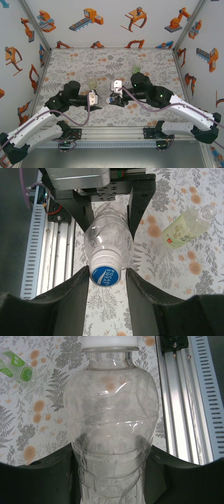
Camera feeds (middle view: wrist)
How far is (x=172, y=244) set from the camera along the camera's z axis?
0.39 m

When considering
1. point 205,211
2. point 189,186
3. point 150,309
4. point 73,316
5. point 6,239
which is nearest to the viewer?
point 150,309

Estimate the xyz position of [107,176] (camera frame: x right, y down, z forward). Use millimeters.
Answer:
(-3, -52, 102)

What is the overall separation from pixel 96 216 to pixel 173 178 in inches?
20.08

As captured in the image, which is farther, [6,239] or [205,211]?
[6,239]

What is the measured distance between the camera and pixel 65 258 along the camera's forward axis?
43.6cm

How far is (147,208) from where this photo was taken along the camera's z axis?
1.701ft

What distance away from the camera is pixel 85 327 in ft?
1.29

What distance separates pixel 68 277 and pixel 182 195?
492 millimetres

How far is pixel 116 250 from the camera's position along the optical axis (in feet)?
0.49

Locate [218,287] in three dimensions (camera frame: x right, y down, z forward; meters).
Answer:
(0.333, 0.111, 0.473)

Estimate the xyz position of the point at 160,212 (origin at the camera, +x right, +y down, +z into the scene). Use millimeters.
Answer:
(165, -136, 521)

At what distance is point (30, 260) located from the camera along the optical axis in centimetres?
42.0

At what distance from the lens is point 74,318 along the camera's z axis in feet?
0.28

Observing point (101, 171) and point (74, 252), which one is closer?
point (101, 171)

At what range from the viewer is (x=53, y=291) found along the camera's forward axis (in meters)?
0.09

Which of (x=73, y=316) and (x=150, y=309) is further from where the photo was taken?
(x=73, y=316)

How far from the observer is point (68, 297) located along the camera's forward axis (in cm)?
7.8

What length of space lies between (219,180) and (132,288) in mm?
717

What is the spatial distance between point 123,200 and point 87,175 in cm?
43.7

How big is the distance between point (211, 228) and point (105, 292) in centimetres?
43.2

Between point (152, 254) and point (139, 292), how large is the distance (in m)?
0.40

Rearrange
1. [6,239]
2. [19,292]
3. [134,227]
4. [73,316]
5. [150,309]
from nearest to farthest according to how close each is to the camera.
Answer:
[150,309] < [73,316] < [134,227] < [19,292] < [6,239]
